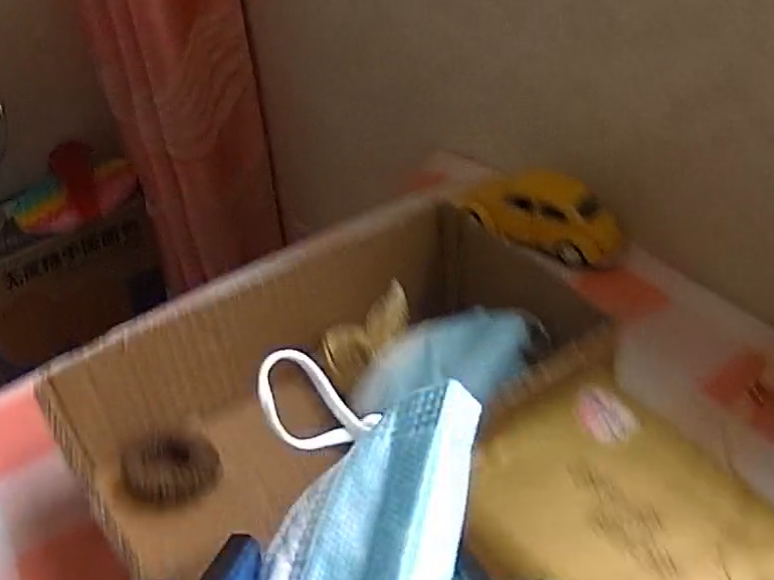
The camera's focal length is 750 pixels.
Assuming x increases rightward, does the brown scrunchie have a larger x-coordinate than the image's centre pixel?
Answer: no
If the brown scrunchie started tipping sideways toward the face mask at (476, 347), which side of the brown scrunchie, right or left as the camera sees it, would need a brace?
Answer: right
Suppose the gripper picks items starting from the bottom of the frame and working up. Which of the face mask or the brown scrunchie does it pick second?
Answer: the face mask
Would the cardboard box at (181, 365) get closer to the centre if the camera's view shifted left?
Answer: yes
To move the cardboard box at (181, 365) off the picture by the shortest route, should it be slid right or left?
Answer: left
